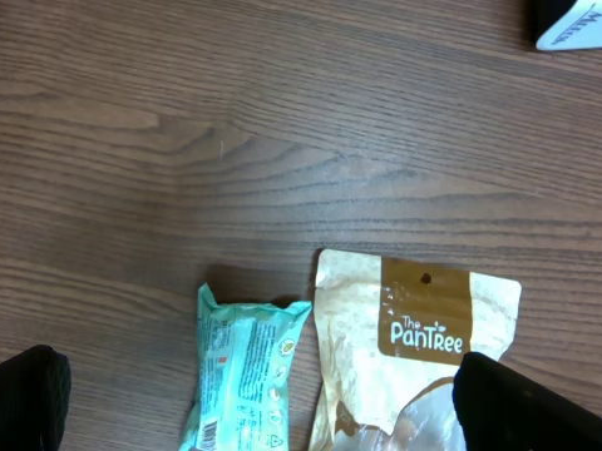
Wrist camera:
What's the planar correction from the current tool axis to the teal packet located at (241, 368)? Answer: left: 0.011m, then down: 0.134m
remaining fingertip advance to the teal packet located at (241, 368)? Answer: approximately 0.132m
